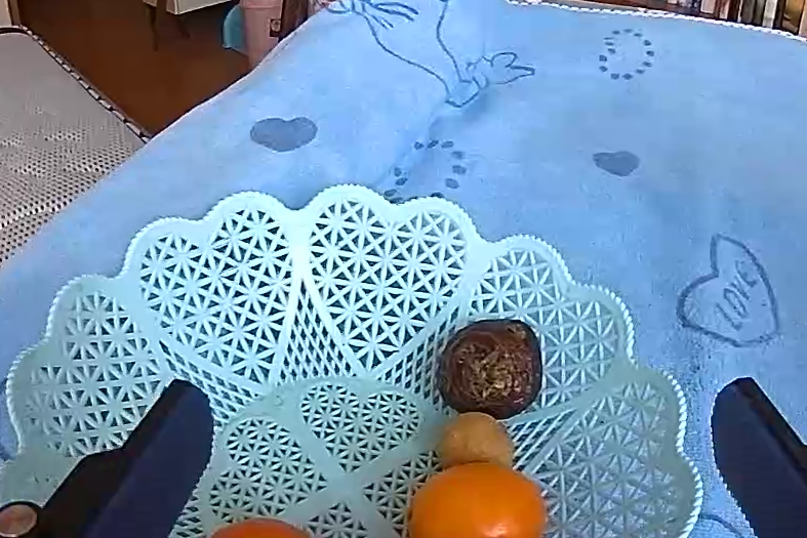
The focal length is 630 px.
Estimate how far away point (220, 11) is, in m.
2.914
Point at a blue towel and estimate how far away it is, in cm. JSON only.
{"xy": [669, 113], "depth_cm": 45.5}
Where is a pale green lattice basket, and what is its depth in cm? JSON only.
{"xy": [280, 279], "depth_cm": 25.5}
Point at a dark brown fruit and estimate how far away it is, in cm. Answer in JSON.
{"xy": [488, 368], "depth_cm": 22.4}
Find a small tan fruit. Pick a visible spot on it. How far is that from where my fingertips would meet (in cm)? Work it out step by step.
Where the fingertips would meet: pixel (455, 375), depth ≈ 13.1 cm
Small tan fruit: pixel (477, 440), depth ≈ 20.8 cm
Ahead = object depth − fingertip depth = 20.8 − 13.1 = 7.7 cm
Right of the fingertips ≈ 0.7 cm
Down from the fingertips ≈ 4.4 cm
Distance = √(ahead² + right² + down²) = √(7.7² + 0.7² + 4.4²) = 8.9 cm
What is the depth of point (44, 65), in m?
1.523
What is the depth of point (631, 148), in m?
0.411
